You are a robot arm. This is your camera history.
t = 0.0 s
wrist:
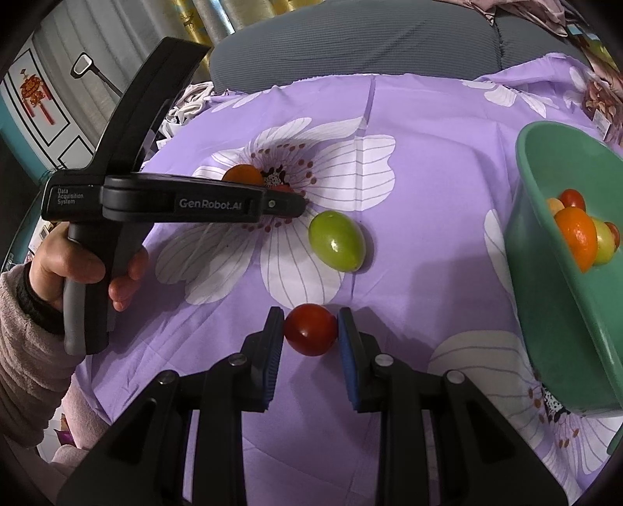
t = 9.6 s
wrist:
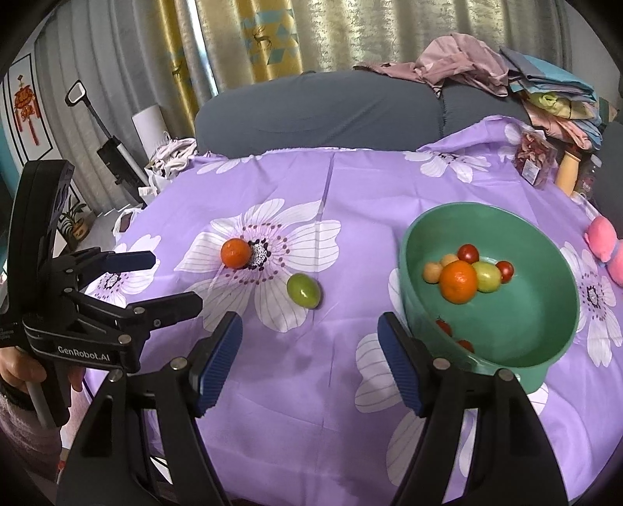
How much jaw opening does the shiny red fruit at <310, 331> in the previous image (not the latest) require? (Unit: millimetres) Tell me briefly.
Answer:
27 millimetres, roughly.
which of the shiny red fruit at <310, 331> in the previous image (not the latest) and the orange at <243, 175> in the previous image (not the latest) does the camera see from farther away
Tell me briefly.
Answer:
It would be the orange.
